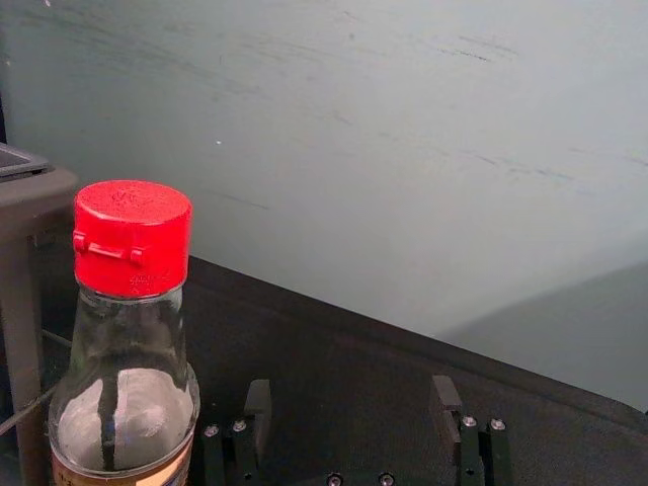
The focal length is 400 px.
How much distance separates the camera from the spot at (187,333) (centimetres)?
31.5 cm
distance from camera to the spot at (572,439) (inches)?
12.2 in
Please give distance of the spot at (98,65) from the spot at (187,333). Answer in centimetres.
58.6 cm
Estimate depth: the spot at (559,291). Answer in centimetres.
65.1 cm
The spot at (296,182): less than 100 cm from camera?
Yes
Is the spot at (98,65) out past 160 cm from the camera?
No
